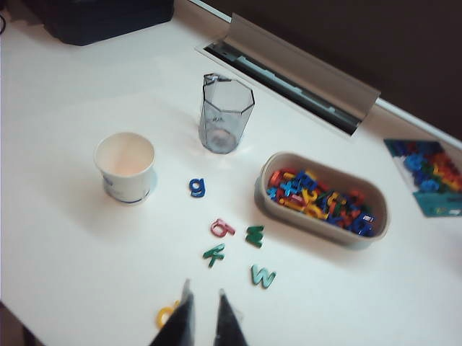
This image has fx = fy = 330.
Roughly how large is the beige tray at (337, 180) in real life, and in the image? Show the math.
Actual size ≈ 19.0 cm
Edge pixels: (259, 176), (386, 224)
Size in pixels = √((386 - 259)² + (224 - 176)²) = 136 px
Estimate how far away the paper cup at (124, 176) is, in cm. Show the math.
Actual size ≈ 9.5 cm
Edge pixels: (124, 132), (124, 202)
Size in pixels = 202 - 132 = 70 px
Distance from the camera = focal length × actual size / size in pixels = 330 × 9.5 / 70 = 44.8 cm
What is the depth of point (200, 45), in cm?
73.6
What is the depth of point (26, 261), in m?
0.390
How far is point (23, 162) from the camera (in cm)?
47.2
